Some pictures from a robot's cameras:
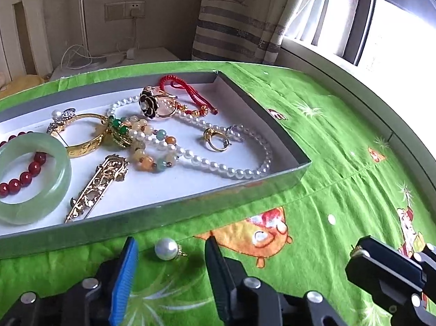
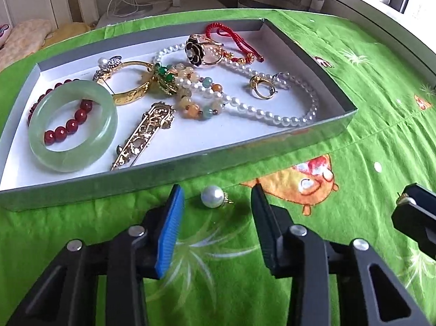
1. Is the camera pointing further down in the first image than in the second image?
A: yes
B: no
B
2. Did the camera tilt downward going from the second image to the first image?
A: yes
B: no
B
